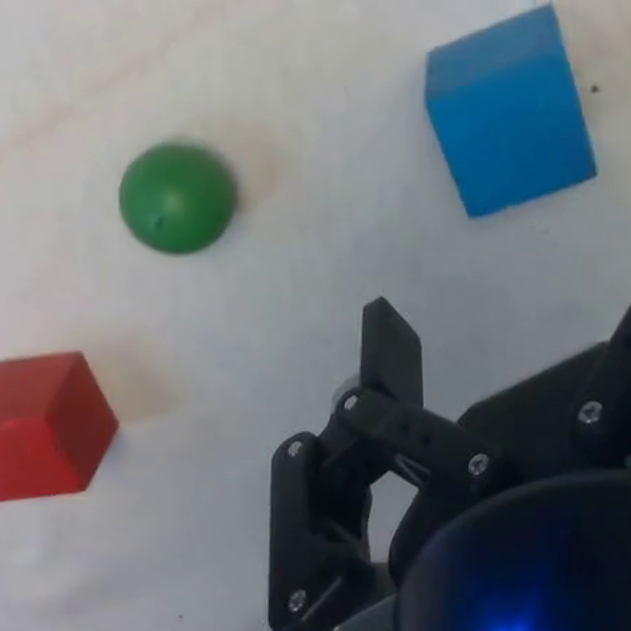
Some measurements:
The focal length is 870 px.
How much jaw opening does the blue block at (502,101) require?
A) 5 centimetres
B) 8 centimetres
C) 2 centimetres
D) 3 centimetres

A

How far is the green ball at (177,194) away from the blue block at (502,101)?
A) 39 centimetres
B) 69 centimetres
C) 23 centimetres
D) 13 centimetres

D

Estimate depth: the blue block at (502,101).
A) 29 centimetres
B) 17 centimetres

A

